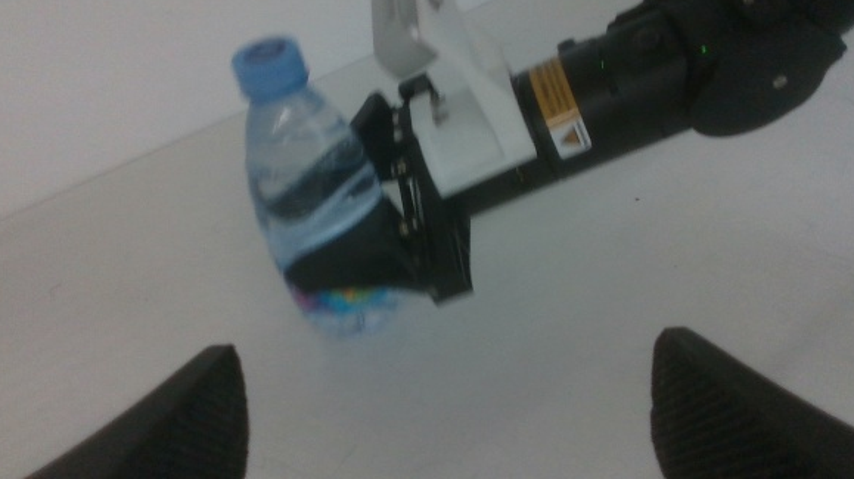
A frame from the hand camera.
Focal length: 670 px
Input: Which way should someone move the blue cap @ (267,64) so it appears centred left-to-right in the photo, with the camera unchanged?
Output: right
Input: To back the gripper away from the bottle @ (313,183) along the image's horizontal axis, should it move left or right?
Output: right
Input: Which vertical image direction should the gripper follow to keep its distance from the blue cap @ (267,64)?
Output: down
